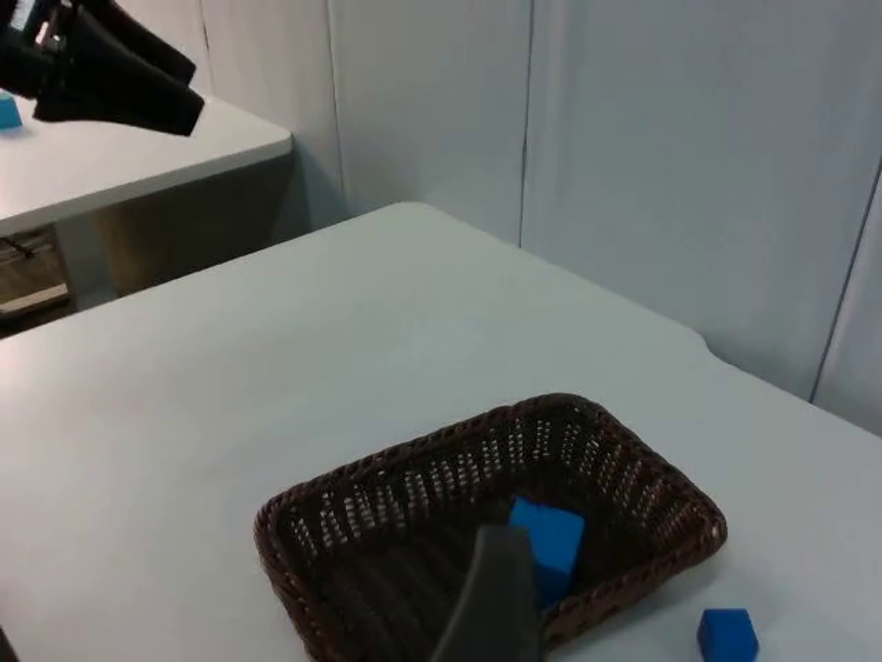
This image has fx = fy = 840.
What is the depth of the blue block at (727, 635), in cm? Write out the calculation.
Real span ≈ 3.8 cm
Edges: (698, 635), (755, 635)
Span in pixels = 755 - 698 = 57 px
Distance = focal length × real span / span in pixels = 840 × 3.8 / 57 = 56.0 cm
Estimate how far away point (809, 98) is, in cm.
72.1
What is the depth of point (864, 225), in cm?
72.8
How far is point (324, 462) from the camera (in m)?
0.730
